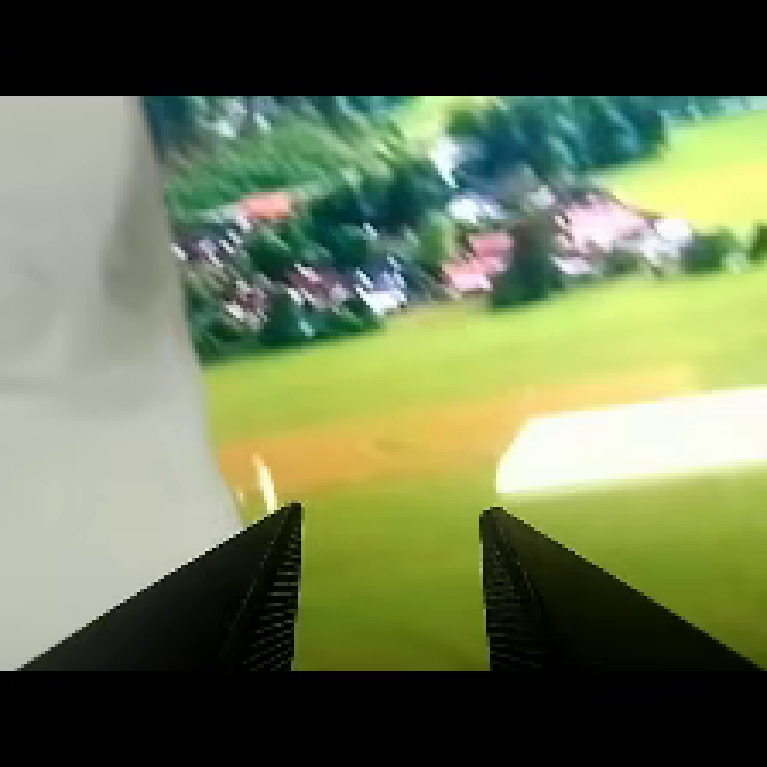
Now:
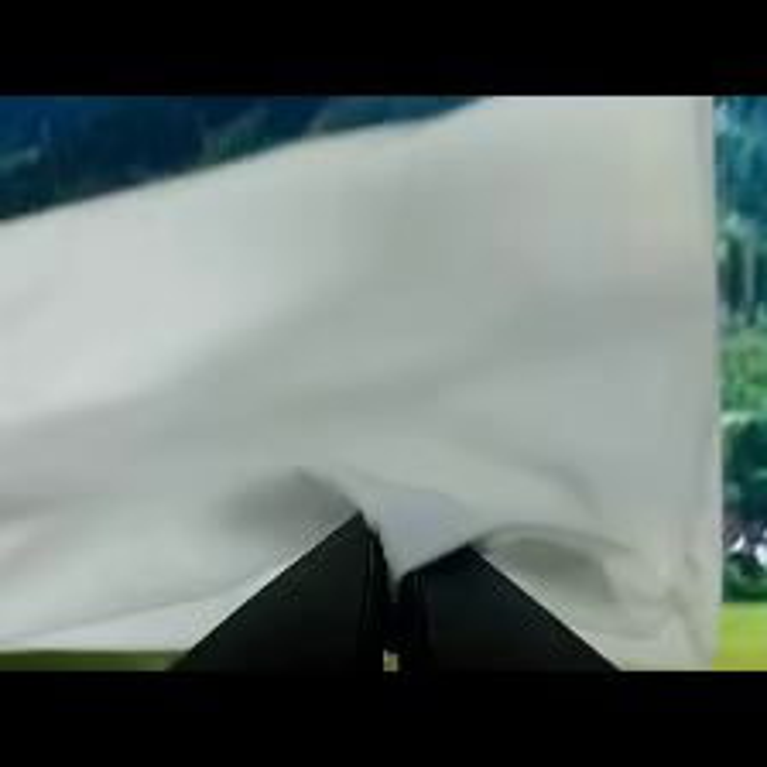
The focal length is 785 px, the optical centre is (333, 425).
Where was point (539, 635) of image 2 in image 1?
on the gripper
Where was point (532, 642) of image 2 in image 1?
on the gripper
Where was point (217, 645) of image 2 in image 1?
on the gripper
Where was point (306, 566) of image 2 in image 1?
on the gripper
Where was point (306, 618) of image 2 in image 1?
on the gripper
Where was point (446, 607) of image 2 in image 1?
on the gripper
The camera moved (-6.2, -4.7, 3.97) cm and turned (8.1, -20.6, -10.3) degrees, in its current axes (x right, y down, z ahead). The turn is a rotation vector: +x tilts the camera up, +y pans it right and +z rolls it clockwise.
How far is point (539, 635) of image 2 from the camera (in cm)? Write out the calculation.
Match in image 1: it moves with the camera, so can't triangulate
Depth by eye ≈ 11.3 cm
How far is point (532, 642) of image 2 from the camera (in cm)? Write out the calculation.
Match in image 1: it moves with the camera, so can't triangulate
Depth by eye ≈ 11.1 cm
